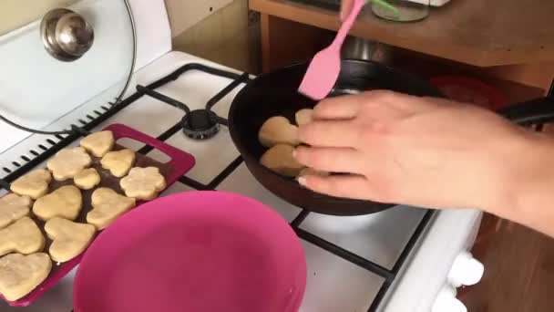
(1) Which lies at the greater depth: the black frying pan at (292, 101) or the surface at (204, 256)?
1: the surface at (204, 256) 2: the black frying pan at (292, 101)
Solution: 2
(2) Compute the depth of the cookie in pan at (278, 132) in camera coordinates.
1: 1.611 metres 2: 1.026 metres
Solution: 2
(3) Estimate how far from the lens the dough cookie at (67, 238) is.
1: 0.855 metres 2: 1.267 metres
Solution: 1
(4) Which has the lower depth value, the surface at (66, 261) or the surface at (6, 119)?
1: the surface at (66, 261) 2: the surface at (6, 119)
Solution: 1
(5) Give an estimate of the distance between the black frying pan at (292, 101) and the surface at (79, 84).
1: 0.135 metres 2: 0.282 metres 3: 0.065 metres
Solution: 2
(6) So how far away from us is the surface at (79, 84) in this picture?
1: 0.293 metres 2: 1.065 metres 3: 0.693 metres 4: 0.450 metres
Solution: 2
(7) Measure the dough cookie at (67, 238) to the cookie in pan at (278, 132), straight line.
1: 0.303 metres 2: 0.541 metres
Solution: 1
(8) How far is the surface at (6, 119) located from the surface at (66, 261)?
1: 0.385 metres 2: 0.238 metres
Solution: 2
